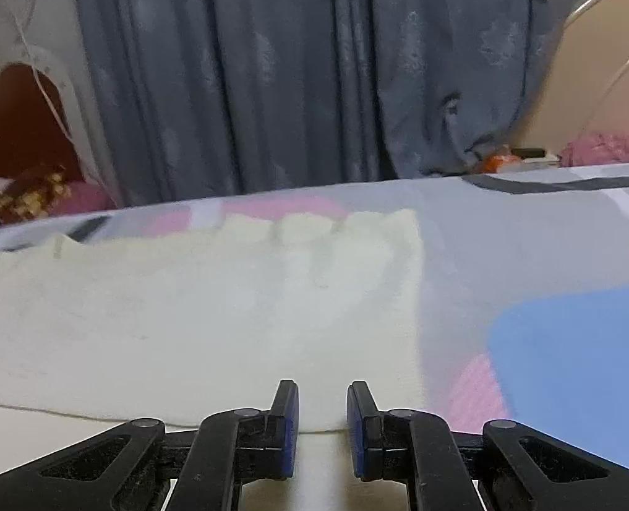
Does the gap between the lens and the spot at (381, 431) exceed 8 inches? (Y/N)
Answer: N
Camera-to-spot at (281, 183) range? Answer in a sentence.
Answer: The distance from the camera to the spot at (281, 183) comes out to 49.0 inches.
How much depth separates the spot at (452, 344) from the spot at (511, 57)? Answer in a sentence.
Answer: How much farther the spot at (511, 57) is than the spot at (452, 344) from the camera: 29.8 inches.
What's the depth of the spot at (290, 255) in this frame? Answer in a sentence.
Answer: The camera sees the spot at (290, 255) at a depth of 11.5 inches.
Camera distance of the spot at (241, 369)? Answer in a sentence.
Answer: The spot at (241, 369) is at a depth of 8.6 inches.
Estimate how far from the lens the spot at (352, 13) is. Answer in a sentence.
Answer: The scene depth at the spot at (352, 13) is 39.8 inches.
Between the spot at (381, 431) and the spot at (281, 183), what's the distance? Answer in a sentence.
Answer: From the spot at (381, 431) to the spot at (281, 183) it is 46.4 inches.
